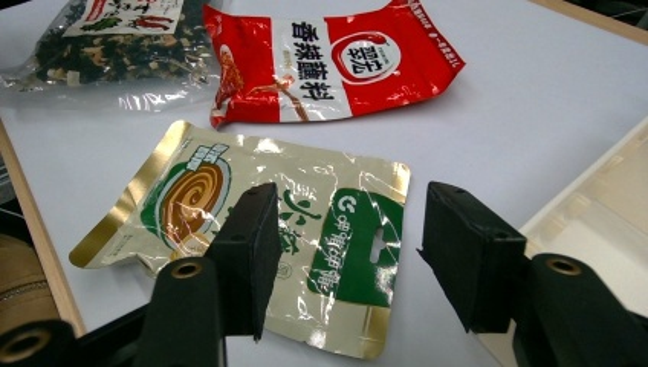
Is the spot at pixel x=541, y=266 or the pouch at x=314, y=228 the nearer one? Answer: the spot at pixel x=541, y=266
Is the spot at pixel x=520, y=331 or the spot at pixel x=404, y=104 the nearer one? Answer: the spot at pixel x=520, y=331
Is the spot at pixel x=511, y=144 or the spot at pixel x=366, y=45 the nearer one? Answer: the spot at pixel x=511, y=144
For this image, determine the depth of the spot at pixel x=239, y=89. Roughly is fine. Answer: 262 mm
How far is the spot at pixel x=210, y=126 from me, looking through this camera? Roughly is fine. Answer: 268 mm
